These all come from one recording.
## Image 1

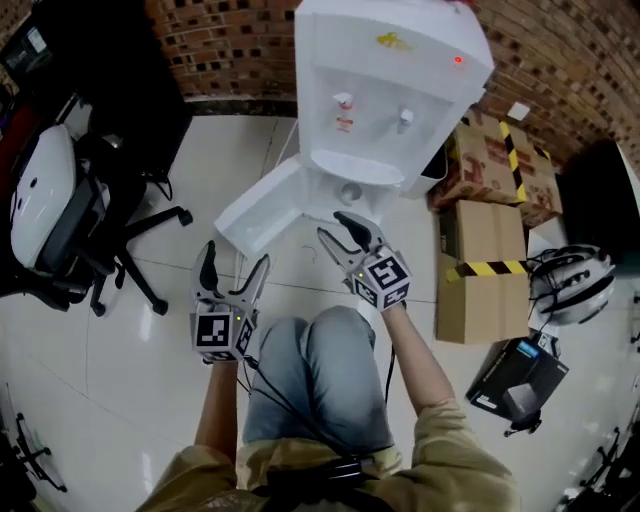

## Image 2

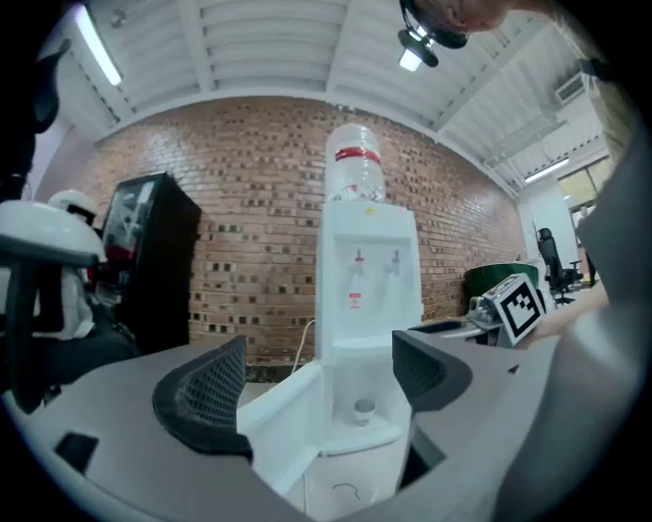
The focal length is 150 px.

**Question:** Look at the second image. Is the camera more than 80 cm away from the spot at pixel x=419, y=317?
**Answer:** No.

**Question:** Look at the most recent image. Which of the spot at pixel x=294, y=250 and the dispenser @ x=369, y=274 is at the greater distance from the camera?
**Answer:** Of the spot at pixel x=294, y=250 and the dispenser @ x=369, y=274, the camera is farther from the spot at pixel x=294, y=250.

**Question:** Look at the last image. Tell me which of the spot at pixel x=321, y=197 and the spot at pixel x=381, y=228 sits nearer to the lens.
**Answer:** When the spot at pixel x=321, y=197 and the spot at pixel x=381, y=228 are compared by distance to the camera, the closer is the spot at pixel x=381, y=228.

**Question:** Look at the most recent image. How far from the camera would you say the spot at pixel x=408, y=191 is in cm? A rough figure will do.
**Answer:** The depth of the spot at pixel x=408, y=191 is 120 cm.

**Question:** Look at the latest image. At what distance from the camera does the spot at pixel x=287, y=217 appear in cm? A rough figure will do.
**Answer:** The spot at pixel x=287, y=217 lies at roughly 94 cm from the camera.

